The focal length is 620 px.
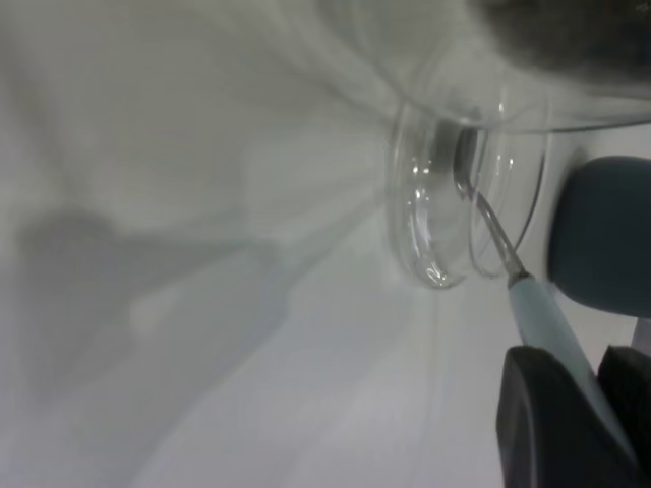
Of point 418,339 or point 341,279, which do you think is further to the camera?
point 418,339

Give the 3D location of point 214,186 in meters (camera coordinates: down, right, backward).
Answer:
(-0.015, -0.028, -0.145)

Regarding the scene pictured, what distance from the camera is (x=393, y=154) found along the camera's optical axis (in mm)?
207

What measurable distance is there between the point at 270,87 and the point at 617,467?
11.2cm

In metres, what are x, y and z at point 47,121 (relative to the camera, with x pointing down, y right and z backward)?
(-0.023, -0.050, -0.109)

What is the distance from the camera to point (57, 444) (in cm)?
12.4

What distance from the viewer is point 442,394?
0.291m

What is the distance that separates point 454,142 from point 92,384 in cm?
16.4

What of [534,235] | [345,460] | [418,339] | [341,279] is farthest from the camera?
[534,235]

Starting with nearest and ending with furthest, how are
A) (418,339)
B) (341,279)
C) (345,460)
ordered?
(341,279) → (345,460) → (418,339)

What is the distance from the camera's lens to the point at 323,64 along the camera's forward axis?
0.169 meters

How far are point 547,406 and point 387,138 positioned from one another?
0.396ft

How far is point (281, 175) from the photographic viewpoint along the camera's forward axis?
0.164m

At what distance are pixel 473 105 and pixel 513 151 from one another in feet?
0.198

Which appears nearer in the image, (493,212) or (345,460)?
(345,460)

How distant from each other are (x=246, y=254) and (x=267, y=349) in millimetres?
31

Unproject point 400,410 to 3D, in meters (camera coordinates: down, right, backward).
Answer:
(0.065, 0.028, -0.256)

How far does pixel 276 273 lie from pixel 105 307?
0.053m

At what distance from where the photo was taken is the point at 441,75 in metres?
0.219

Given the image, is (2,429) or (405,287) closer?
(2,429)

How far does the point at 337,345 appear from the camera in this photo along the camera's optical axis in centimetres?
20.5

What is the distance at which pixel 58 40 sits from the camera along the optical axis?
108 millimetres

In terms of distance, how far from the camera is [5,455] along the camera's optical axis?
115 millimetres
